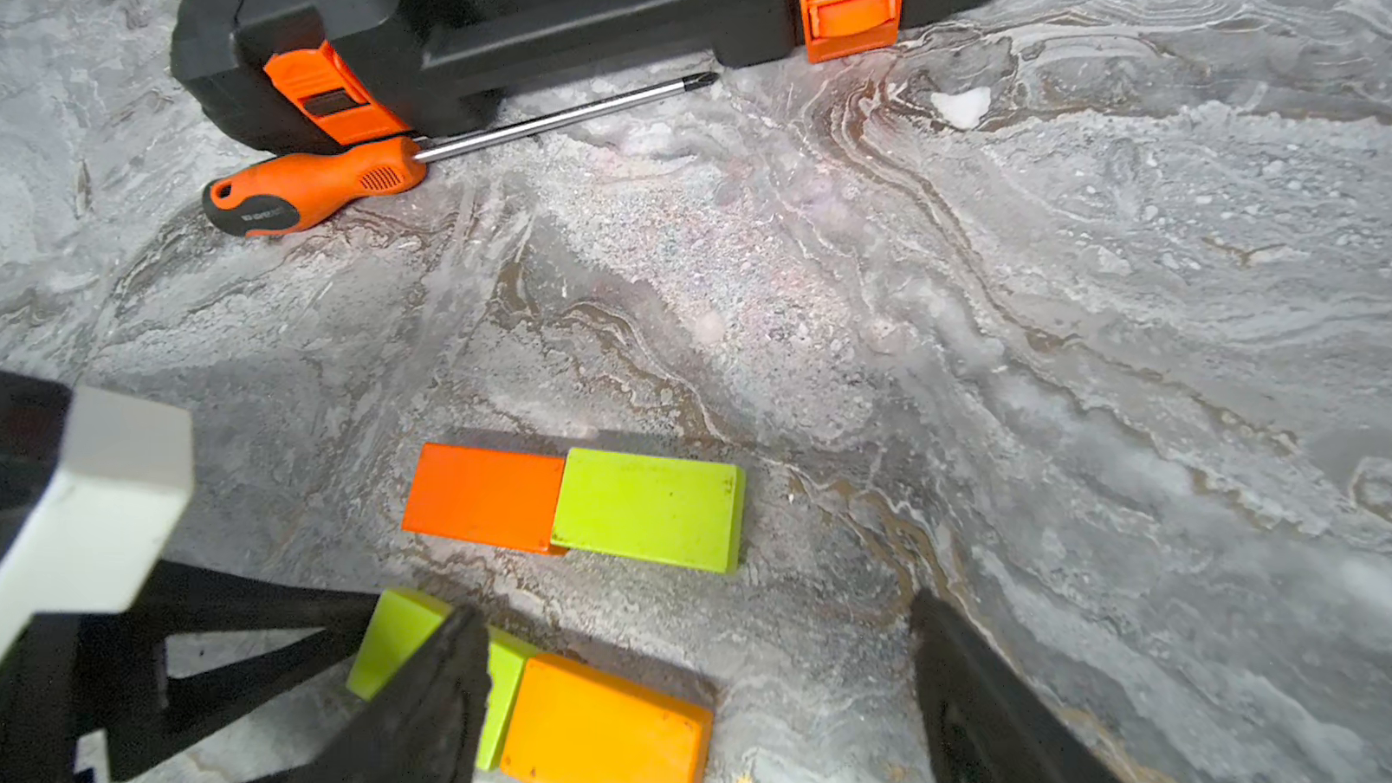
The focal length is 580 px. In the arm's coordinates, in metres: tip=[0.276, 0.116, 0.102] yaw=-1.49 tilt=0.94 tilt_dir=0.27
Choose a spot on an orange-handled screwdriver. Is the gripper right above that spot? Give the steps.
Orange-handled screwdriver: pixel (313, 189)
Going straight down, the gripper lands at: (785, 624)
Offset right in the picture: about -0.212 m
Offset up in the picture: about 0.171 m
Picture right, in the arm's axes = (cos(yaw), sin(yaw)) = (cos(-1.49), sin(-1.49)) = (0.081, -0.997)
Picture up, in the arm's axes = (-sin(yaw), cos(yaw)) = (0.997, 0.081)
Move = offset right * picture right + offset up * picture up = -0.212 * (0.081, -0.997) + 0.171 * (0.997, 0.081) = (0.153, 0.225) m
New position = tip + move = (0.276, 0.116) + (0.153, 0.225) = (0.429, 0.341) m
Distance to move = sqrt(0.153^2 + 0.225^2) = 0.272 m
Lined up (within 0.02 m)? 0.272 >= 0.02, so no
